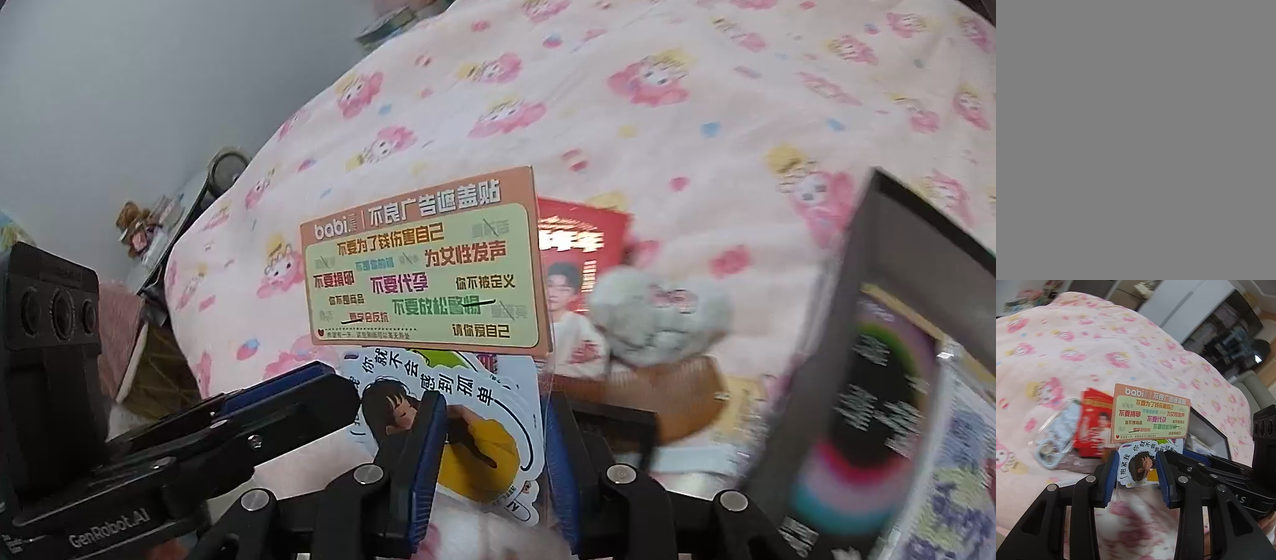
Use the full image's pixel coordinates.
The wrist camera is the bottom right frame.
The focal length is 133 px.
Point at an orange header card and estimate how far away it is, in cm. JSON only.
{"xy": [1151, 413], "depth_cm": 12.9}
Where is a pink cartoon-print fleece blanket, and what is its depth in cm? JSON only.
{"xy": [1029, 370], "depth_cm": 21.6}
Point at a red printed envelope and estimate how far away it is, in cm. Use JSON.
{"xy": [1094, 420], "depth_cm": 25.5}
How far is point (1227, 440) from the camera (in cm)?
44.3
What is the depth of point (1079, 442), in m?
0.223
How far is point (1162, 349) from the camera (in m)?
0.729
